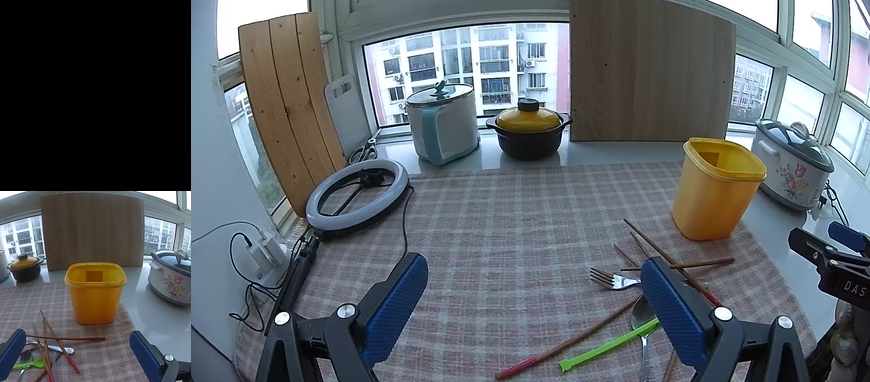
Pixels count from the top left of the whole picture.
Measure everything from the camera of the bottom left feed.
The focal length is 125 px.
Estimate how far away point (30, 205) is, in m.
0.497
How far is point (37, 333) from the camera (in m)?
0.325
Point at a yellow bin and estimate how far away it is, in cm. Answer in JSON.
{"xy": [95, 298], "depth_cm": 27.9}
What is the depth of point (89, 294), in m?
0.272
